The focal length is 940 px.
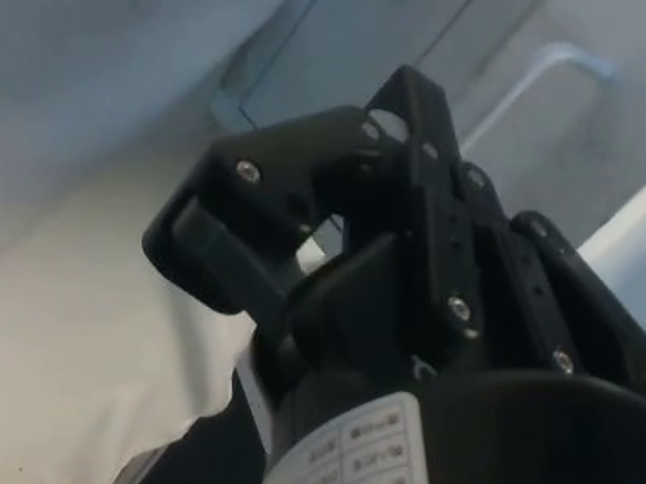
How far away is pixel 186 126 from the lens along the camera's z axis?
1.936 ft

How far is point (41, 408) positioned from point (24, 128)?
0.368m

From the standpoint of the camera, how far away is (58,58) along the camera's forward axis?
46.9 cm

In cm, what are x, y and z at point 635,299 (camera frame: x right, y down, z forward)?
(14.8, 2.7, 45.8)

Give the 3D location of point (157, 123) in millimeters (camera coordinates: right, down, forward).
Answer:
(-100, -72, 569)

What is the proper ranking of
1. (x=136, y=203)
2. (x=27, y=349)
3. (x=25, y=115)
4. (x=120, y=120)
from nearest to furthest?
(x=25, y=115) → (x=120, y=120) → (x=136, y=203) → (x=27, y=349)

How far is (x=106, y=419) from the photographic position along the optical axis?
34.99 inches

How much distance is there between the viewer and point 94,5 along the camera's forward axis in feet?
1.499

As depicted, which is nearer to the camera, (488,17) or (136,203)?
(488,17)

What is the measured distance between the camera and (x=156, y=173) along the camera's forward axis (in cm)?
61.2

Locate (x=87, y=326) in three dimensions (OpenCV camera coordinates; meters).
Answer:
(-0.182, 0.065, 0.726)

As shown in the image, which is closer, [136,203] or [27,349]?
[136,203]

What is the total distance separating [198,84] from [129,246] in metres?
0.155

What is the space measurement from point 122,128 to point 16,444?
15.48 inches

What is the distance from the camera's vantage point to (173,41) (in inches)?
20.25

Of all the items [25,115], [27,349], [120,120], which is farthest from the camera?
[27,349]

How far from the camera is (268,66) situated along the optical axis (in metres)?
0.584

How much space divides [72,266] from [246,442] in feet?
2.007

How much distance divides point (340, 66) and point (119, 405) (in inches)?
18.39

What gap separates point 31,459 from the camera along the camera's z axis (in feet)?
2.845

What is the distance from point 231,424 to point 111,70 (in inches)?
28.75

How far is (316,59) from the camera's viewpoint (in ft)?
1.835
